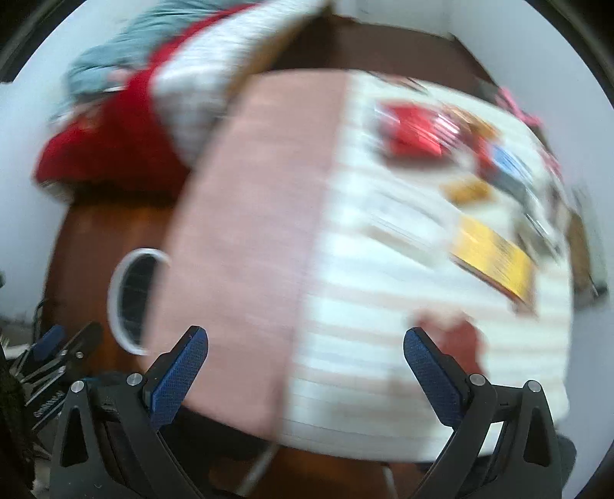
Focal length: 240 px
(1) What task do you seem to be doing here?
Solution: Tidying or picking up tabletop items
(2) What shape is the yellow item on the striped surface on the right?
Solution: It looks roughly rectangular.
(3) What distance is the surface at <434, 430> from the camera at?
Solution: About 16.6 centimetres.
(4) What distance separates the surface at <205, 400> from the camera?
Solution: About 20.6 centimetres.
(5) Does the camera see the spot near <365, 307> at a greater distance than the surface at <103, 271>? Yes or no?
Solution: No.
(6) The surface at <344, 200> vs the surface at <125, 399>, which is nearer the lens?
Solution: The surface at <125, 399>.
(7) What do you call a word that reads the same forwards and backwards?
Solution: A palindrome
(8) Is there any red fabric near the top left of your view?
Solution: Yes, there is red fabric near the top left.
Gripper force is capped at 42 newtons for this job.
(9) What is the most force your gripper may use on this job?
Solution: The gripper may use at most 42 newtons.
